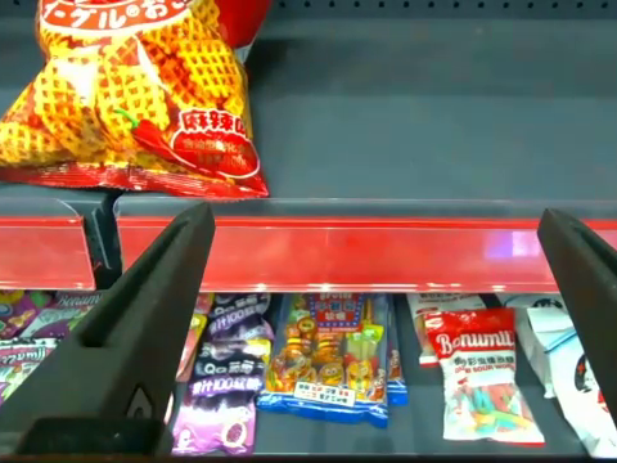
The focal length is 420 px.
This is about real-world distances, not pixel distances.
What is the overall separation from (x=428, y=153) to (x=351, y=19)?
0.765 feet

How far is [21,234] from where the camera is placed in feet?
0.74

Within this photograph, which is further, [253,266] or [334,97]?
[334,97]

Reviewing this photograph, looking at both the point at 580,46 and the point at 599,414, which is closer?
the point at 580,46

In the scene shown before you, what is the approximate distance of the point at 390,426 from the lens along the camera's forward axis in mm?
491

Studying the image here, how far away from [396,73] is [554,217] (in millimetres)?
236

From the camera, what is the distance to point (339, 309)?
57.5 centimetres

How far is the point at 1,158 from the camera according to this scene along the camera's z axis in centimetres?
22.0

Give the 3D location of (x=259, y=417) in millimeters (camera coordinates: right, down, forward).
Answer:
(-58, 225, 512)

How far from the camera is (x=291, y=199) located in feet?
0.70

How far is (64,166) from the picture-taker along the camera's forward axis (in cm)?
22.4

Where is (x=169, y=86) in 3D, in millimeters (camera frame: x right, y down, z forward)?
(-63, -66, 199)

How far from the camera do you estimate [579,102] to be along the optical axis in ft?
0.91

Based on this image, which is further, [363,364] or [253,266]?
[363,364]

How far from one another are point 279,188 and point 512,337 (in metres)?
0.45

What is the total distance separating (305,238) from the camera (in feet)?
0.68

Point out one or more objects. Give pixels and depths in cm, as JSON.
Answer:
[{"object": "red snack bag", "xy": [142, 89], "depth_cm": 19.9}]

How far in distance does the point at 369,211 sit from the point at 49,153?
15.8 centimetres
